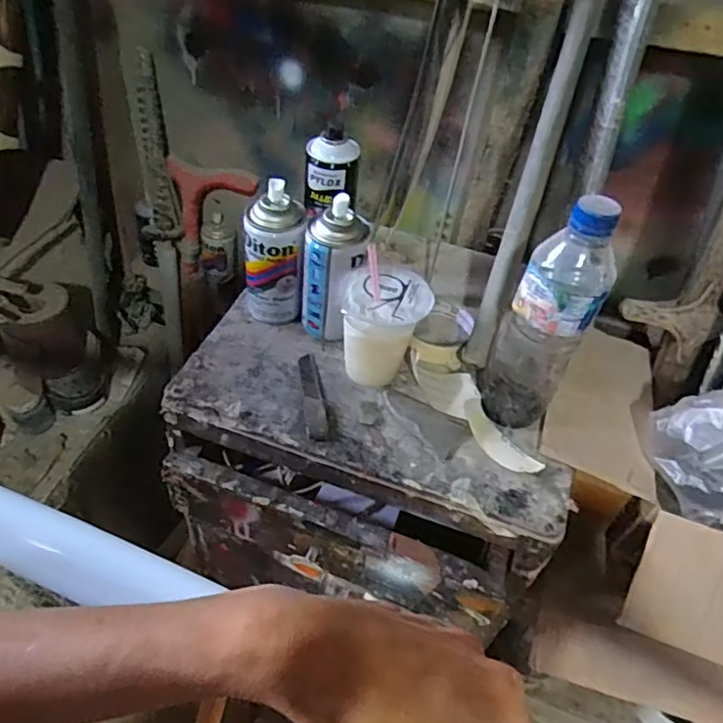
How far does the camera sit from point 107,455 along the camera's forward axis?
3.485 ft

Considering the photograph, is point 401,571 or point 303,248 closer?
point 401,571

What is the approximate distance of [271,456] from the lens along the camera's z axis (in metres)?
0.57

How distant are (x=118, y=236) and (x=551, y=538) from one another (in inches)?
38.47

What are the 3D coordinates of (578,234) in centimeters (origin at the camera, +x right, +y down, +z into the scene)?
(16.2, -9.4, 47.0)

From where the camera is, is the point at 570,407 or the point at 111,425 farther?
the point at 111,425

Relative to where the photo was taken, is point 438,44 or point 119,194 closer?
point 438,44

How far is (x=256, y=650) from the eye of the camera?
0.18 m

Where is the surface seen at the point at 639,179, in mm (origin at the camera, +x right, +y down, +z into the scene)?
(359, -235, 825)

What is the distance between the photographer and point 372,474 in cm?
54.5

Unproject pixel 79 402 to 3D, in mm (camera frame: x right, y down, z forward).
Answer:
(-505, 74, 1026)

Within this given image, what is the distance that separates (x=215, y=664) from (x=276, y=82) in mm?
906

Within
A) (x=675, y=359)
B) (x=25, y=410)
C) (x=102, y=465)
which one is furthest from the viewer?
(x=102, y=465)

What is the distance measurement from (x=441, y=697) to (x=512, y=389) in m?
0.39

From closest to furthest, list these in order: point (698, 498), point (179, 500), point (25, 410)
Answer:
point (698, 498) < point (179, 500) < point (25, 410)

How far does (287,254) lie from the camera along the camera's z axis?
2.012 feet

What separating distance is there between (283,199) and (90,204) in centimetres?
59.8

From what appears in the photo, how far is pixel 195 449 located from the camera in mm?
614

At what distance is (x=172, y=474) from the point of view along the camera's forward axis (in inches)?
22.85

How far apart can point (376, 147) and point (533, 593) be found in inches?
26.96

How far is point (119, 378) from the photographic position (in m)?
1.09

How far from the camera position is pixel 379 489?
550 millimetres

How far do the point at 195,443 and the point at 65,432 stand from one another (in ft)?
1.75
